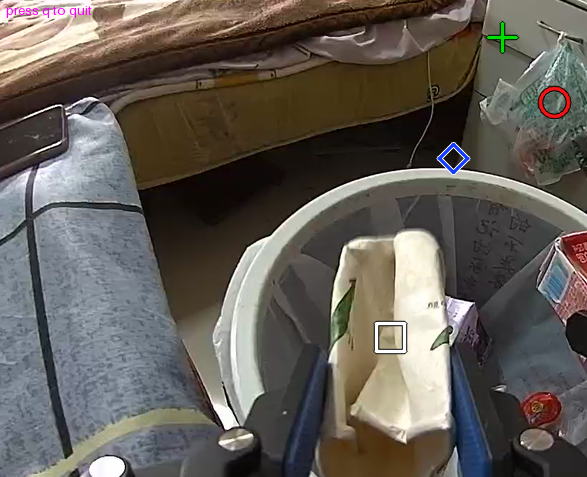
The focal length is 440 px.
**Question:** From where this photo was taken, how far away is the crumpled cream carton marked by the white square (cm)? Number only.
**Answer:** 12.1

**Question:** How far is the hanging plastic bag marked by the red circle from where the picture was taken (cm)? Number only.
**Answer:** 64.5

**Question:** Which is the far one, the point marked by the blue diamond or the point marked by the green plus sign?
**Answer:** point marked by the blue diamond

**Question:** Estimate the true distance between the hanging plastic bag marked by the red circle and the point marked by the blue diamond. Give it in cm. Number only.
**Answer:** 45.8

